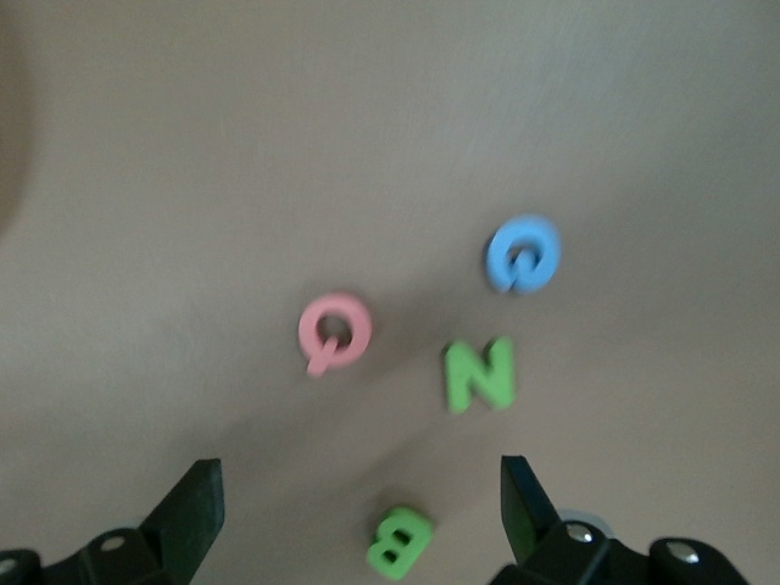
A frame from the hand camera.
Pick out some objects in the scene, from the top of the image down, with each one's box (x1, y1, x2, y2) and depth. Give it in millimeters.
pink letter Q: [299, 294, 372, 378], 216 mm
green letter N: [444, 336, 516, 414], 217 mm
green letter B: [367, 507, 433, 580], 231 mm

